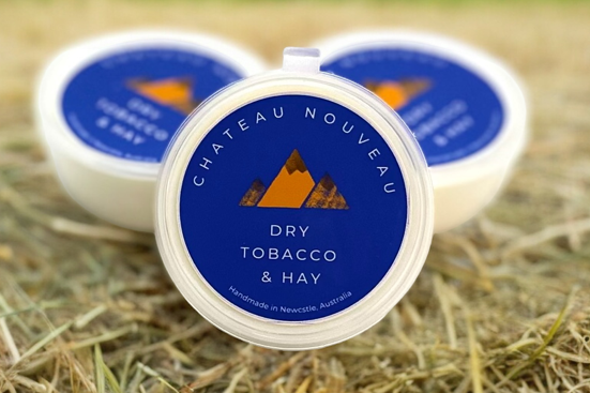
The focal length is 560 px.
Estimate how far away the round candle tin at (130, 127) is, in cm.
19.0
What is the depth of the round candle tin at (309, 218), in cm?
12.9
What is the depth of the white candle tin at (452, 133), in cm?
19.5
